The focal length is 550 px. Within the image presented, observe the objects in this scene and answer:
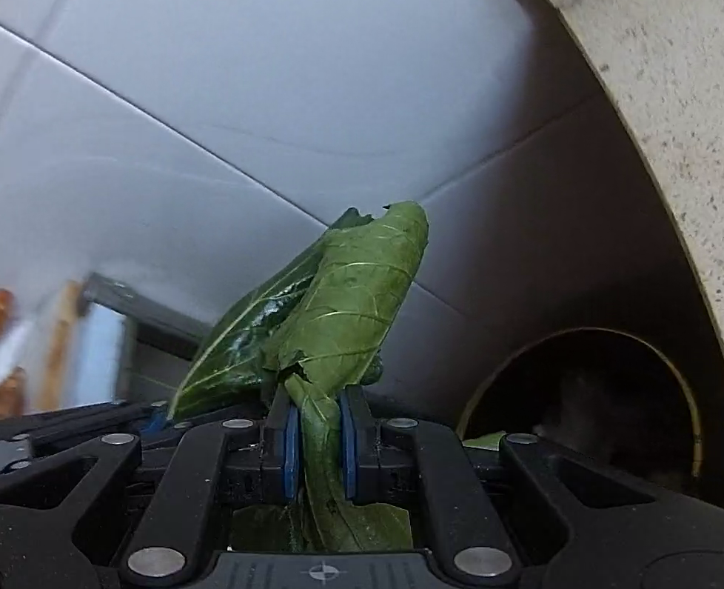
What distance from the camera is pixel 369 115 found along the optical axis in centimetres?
28.3

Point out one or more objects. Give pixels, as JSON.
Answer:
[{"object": "folded green leaf", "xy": [354, 296]}, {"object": "dark round bin", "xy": [584, 400]}]

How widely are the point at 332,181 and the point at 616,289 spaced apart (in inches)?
10.86

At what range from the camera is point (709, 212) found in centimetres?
14.9

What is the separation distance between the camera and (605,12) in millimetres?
198

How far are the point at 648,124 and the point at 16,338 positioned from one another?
1.567 ft

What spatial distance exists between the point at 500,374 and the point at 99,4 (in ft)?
1.297

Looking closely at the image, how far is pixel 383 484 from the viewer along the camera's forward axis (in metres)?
0.093

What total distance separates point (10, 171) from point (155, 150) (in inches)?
3.75

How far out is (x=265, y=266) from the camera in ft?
1.261

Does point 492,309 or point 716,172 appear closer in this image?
point 716,172

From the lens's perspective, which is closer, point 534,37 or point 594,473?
point 594,473

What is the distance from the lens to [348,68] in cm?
25.7

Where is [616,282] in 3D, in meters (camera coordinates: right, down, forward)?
(0.217, -0.009, 0.438)

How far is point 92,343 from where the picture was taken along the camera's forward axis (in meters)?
0.343

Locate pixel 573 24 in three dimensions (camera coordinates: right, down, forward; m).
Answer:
(0.094, -0.116, 0.209)

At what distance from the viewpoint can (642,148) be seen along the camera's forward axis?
17.3 centimetres

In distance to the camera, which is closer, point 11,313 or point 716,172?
point 716,172
